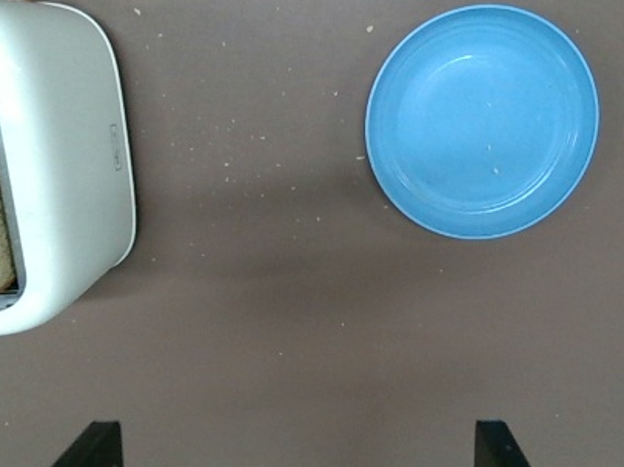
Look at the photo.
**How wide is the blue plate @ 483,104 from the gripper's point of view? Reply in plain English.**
From the image, the width of the blue plate @ 483,104 is estimated at 197 millimetres.

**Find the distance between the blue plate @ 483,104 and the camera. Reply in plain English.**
From the look of it, the blue plate @ 483,104 is 518 millimetres from the camera.

